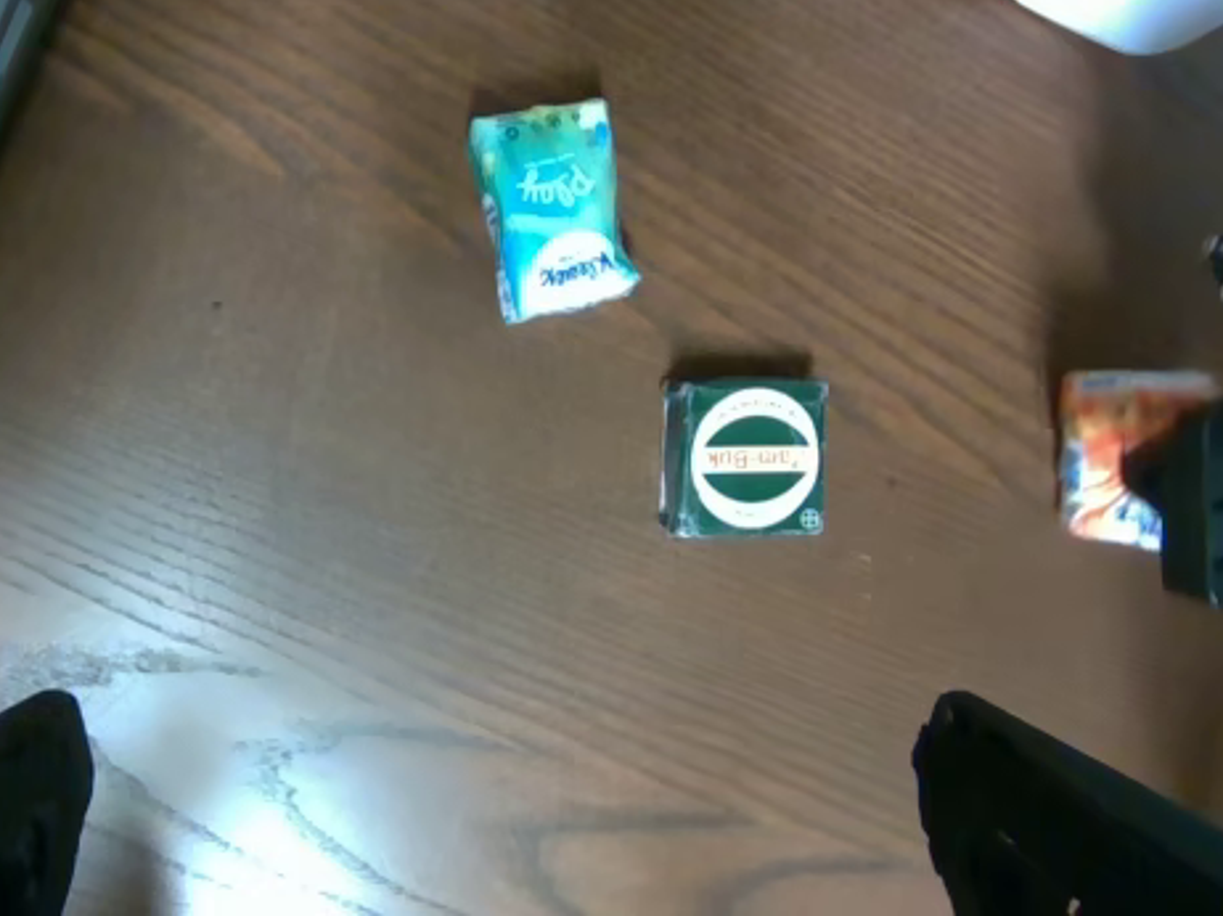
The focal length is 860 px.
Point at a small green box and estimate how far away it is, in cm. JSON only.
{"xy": [745, 424], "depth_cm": 34.2}
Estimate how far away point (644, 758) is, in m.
0.371
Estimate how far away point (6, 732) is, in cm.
8.4
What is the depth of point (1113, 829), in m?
0.065
